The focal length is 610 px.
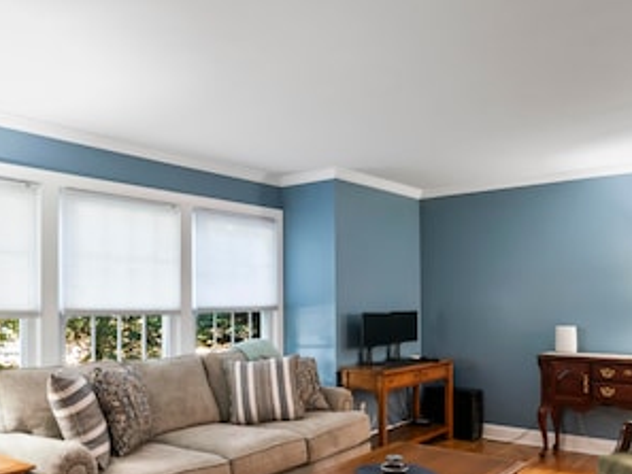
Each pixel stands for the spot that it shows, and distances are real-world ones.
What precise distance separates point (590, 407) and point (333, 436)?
7.81 feet

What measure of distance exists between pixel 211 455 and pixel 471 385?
368cm

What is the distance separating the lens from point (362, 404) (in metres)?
5.51

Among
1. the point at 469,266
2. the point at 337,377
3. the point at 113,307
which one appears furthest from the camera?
the point at 469,266

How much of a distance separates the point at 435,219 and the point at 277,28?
4.15 meters

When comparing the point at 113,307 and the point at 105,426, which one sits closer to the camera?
the point at 105,426

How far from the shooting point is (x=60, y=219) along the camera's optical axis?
378cm

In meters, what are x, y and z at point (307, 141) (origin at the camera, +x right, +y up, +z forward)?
(-0.08, 0.66, 4.42)

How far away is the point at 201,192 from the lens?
4.85 metres

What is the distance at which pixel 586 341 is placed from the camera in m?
5.58

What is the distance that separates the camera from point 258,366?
411cm

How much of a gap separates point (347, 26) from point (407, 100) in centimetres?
107

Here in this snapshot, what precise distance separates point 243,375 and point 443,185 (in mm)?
3198

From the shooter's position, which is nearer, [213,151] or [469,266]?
[213,151]

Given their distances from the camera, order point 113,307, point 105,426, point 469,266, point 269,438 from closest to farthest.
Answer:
point 105,426 < point 269,438 < point 113,307 < point 469,266

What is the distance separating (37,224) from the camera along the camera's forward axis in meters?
3.63

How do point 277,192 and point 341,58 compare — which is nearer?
point 341,58

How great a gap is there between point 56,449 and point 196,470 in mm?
697

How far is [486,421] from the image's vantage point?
598 cm

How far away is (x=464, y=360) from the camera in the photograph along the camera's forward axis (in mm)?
6217

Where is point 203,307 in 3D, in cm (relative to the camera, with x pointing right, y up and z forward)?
(-91, -57, 475)

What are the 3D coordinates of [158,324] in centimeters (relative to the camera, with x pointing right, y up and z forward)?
(-121, -67, 448)

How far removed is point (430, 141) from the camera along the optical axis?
4552 millimetres
